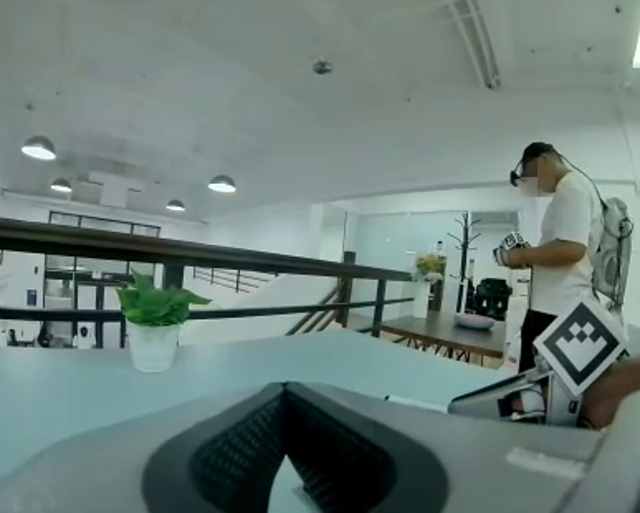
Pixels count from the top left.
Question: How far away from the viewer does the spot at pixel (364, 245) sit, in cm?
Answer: It's about 564.5 cm away.

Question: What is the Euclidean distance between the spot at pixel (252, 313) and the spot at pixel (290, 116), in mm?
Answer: Roughly 3975 mm in a straight line.

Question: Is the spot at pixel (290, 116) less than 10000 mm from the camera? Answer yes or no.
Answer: Yes.

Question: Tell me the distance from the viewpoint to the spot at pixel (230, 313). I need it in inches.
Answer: Depth: 33.7 in.

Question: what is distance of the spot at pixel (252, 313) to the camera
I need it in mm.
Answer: Looks like 931 mm.

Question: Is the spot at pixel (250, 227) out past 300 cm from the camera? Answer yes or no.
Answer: Yes.

